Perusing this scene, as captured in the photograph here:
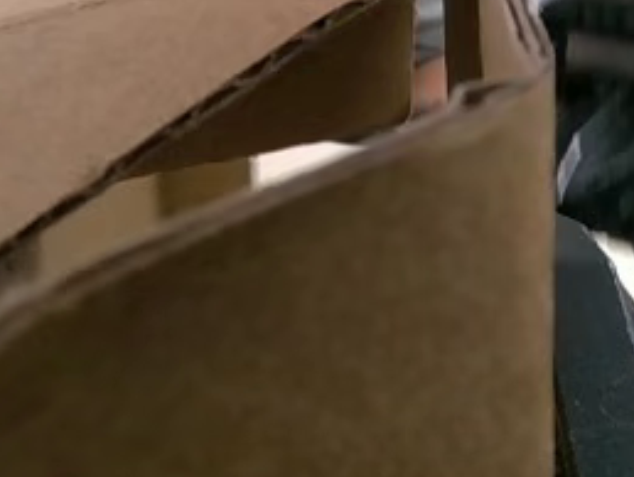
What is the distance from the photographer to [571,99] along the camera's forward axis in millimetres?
226

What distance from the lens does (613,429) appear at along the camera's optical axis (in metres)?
0.07

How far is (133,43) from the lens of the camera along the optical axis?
0.205ft

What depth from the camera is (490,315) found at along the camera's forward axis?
57mm

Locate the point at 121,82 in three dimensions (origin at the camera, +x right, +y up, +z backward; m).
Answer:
(-0.012, 0.010, -0.060)

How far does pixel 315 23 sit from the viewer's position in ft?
0.20

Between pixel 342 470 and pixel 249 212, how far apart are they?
0.053ft

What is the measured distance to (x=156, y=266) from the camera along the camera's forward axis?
0.05 m

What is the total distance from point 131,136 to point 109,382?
0.65 inches

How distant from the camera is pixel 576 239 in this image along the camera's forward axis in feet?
0.27

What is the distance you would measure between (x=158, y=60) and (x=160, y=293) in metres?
0.02

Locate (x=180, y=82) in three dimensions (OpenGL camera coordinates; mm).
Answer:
(-8, 10, -60)

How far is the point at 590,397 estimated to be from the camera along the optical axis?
0.07m

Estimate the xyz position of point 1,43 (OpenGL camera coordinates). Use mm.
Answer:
(-21, 13, -66)

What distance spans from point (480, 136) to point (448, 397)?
1.5 centimetres

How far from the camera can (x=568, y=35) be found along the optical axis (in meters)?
0.23

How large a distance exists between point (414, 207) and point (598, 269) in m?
0.03

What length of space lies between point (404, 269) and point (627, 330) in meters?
0.03
